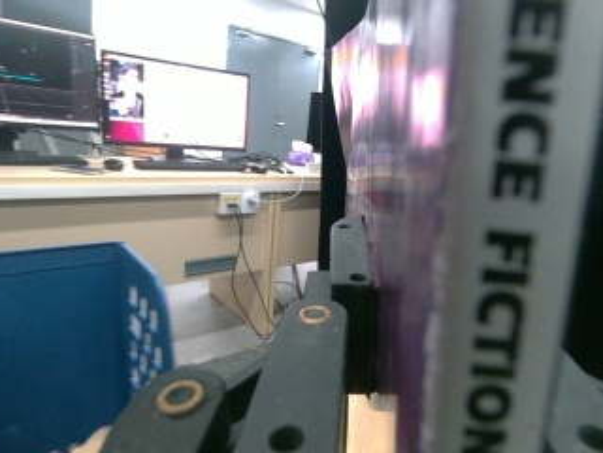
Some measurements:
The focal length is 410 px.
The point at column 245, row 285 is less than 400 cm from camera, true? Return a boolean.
True

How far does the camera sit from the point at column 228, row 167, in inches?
Roughly 70.3 in.

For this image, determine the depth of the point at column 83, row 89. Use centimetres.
I'd estimate 159.2 cm.

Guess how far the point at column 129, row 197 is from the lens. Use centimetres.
Close to 140.0 cm.

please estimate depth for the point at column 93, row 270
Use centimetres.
Looks like 26.4 cm.

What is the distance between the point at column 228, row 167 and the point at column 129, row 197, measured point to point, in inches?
~19.3 in

